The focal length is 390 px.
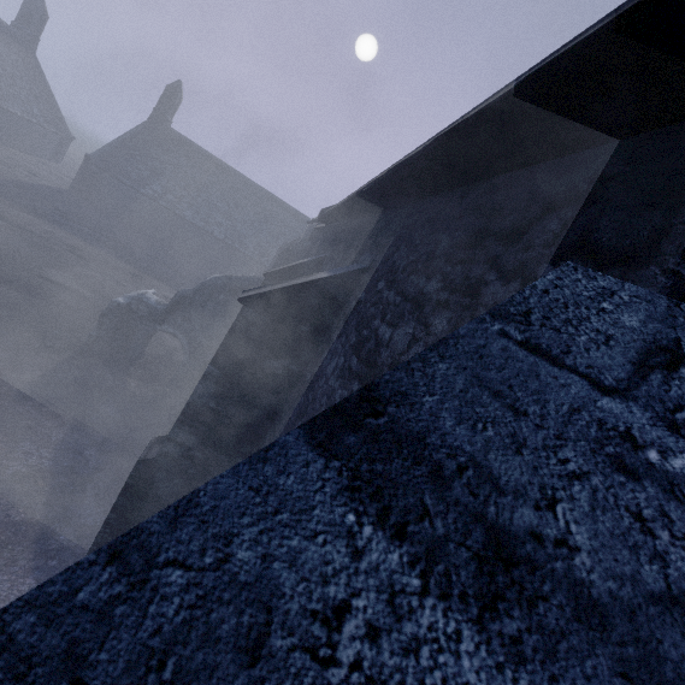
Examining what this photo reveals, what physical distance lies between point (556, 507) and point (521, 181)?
2.39m

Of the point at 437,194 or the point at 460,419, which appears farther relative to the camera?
the point at 437,194

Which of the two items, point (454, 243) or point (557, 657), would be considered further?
point (454, 243)

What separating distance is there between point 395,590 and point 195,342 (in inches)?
509

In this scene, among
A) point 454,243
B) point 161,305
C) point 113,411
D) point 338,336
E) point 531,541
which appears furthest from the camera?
point 161,305

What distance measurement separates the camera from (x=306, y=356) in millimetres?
5039

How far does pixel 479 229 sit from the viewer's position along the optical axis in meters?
2.57

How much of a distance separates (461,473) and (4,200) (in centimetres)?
2668

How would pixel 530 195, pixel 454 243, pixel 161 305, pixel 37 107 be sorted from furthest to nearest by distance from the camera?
pixel 37 107
pixel 161 305
pixel 454 243
pixel 530 195

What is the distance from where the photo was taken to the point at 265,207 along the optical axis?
38285mm

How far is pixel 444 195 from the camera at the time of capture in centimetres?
358

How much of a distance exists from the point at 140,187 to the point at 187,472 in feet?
111

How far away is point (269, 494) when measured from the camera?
56 cm

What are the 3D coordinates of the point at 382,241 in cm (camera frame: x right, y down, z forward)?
(51, -130, 487)

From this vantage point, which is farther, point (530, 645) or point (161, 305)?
point (161, 305)

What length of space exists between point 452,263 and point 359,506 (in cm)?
242

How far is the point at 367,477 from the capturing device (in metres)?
0.57

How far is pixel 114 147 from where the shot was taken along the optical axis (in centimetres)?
3243

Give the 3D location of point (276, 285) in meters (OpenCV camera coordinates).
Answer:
(-0.86, -0.74, 5.01)

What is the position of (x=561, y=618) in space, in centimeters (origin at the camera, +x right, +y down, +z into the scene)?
(24, 31, 43)

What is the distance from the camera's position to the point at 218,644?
43 centimetres

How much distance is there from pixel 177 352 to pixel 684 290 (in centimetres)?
1544

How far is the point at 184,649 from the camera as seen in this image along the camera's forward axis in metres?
0.43
